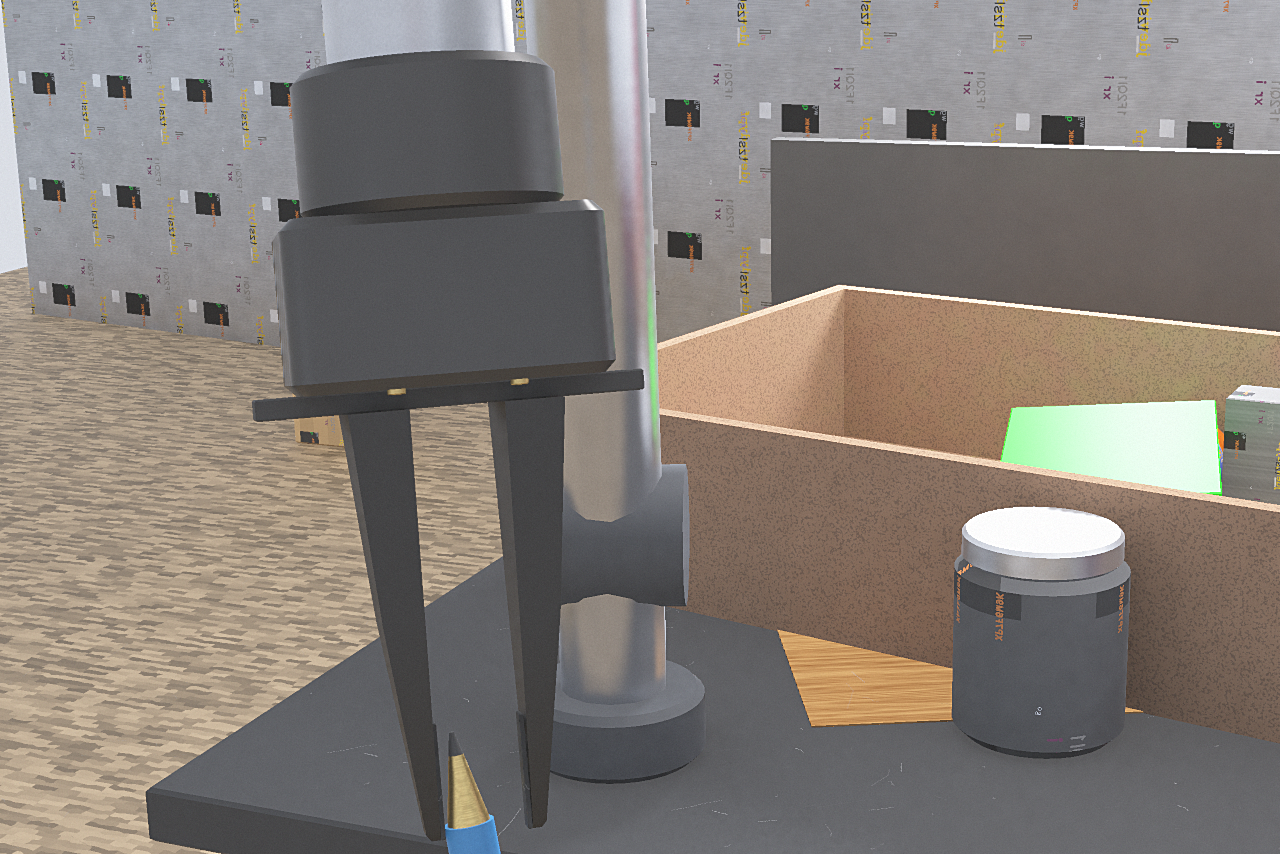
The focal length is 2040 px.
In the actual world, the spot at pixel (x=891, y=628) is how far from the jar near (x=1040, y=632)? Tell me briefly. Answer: Roughly 0.168 meters in a straight line.
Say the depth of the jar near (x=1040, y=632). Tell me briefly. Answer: 0.986 meters from the camera.
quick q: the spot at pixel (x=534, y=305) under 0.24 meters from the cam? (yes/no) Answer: no
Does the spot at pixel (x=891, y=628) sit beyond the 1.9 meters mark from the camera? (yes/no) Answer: no
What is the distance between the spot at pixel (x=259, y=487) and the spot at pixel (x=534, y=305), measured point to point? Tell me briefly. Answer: approx 3.760 meters
